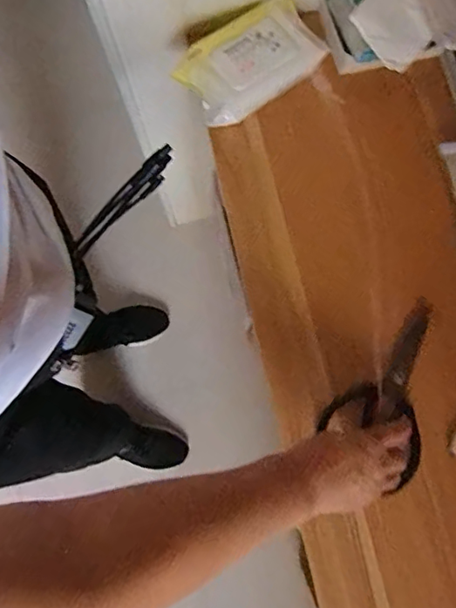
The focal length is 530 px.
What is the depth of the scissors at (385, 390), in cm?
57.9
